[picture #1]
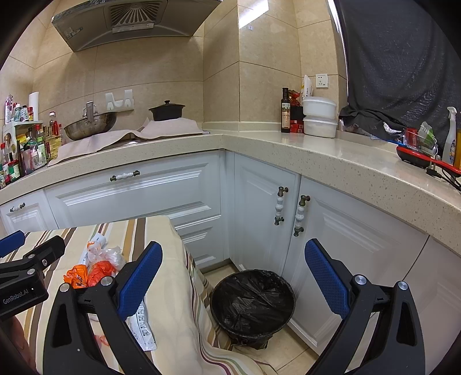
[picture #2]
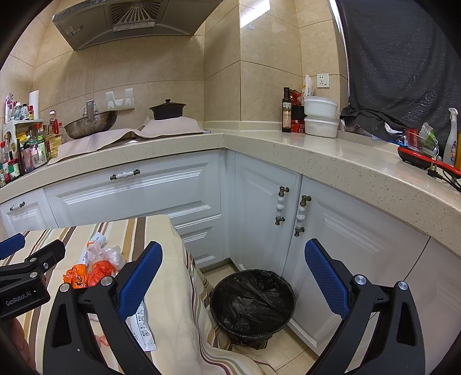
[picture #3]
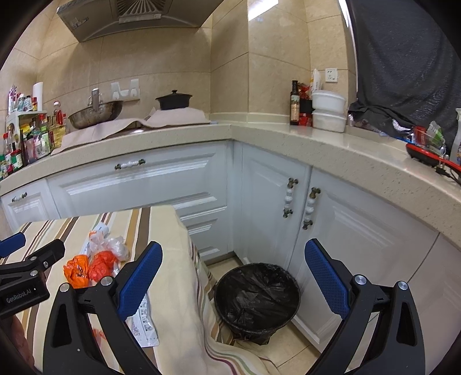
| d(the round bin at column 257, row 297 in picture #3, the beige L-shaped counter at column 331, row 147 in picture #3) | 0.527 meters. |
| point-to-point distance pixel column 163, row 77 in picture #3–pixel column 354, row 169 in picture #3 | 1.171 meters. |
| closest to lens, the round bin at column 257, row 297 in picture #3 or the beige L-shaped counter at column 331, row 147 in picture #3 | The beige L-shaped counter. |
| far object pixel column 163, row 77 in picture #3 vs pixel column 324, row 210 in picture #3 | Pixel column 163, row 77 in picture #3. |
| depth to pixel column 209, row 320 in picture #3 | 0.316 meters. |
